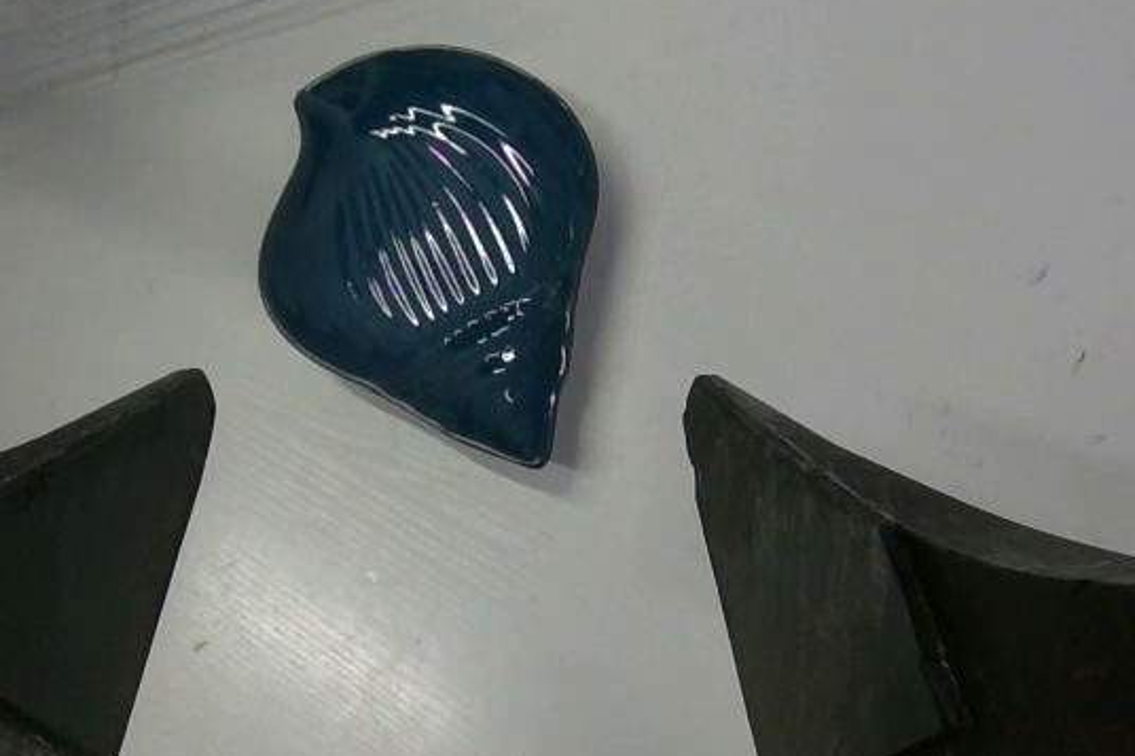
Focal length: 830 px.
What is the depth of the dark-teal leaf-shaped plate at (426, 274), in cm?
38.7
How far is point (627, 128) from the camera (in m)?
0.393
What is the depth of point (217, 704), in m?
0.351
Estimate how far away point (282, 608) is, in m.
0.358
